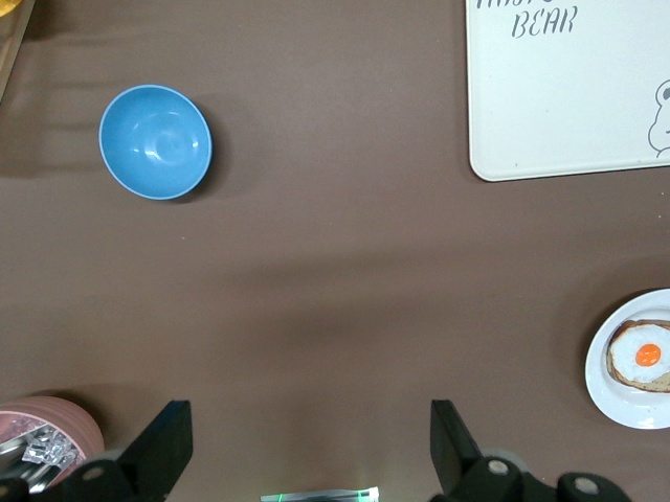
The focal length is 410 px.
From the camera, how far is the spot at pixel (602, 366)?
It's roughly 0.595 metres from the lens.

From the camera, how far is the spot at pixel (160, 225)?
It's roughly 0.559 metres from the lens.

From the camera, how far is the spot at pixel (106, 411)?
It's roughly 0.620 metres from the lens.

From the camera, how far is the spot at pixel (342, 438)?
It's roughly 0.636 metres from the lens.

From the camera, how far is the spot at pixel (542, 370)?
It's roughly 0.617 metres from the lens.

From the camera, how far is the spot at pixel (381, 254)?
It's roughly 0.574 metres from the lens.

